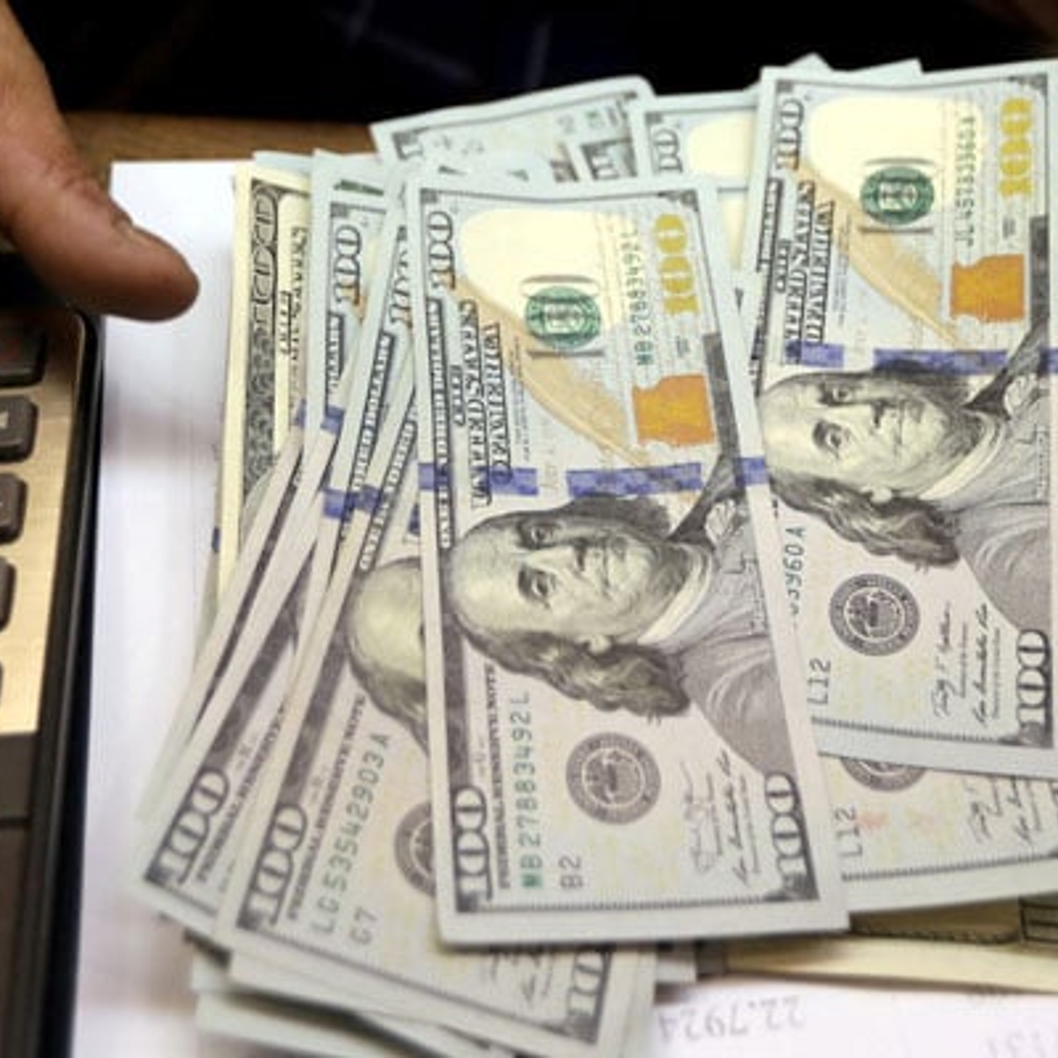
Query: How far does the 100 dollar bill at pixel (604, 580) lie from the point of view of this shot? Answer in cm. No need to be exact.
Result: roughly 47 centimetres
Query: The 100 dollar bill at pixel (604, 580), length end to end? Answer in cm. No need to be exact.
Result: roughly 14 centimetres
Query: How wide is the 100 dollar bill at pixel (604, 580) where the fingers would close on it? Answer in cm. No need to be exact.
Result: roughly 7 centimetres
